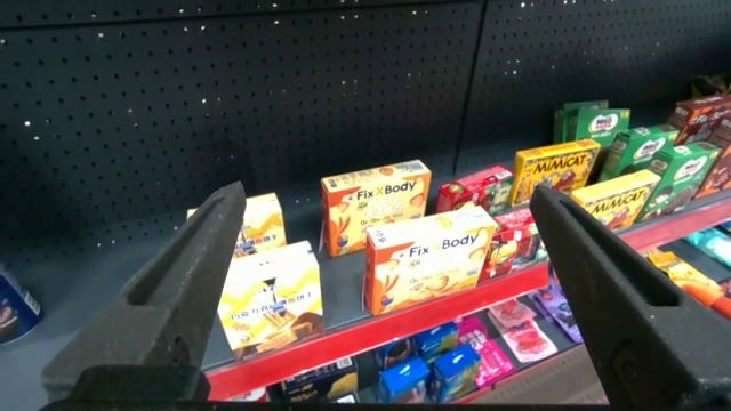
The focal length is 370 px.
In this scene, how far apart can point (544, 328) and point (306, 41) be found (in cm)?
116.7

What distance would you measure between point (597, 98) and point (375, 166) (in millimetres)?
573

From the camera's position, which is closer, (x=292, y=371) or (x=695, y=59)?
(x=292, y=371)

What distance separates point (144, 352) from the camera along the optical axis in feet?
0.220

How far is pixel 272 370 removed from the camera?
47.9 centimetres

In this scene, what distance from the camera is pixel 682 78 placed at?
948 mm

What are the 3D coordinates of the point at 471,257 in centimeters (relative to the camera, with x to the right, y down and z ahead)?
(15.1, 7.6, 52.2)

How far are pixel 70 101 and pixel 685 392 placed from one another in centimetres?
64.4

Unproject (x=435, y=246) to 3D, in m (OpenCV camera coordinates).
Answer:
(0.093, 0.056, 0.481)

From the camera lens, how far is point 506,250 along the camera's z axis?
55.4 cm

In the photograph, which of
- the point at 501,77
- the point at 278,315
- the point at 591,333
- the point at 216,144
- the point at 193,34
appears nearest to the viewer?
the point at 591,333

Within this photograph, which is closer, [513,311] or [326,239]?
[326,239]

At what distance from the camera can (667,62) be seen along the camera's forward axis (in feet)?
2.919

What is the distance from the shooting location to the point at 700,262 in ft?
4.281

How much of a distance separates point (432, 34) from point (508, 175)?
28.0 cm

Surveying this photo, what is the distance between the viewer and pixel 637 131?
0.708 metres

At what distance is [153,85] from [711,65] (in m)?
1.290

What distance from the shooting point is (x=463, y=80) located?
70.5 centimetres

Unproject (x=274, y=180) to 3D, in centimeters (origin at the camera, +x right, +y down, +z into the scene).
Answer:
(-16.3, -4.0, 68.3)

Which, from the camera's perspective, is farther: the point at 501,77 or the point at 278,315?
the point at 501,77

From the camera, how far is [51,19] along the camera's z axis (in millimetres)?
446

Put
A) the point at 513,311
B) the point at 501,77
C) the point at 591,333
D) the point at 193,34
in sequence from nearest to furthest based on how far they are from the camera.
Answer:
1. the point at 591,333
2. the point at 193,34
3. the point at 501,77
4. the point at 513,311

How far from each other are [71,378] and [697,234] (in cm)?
177.7
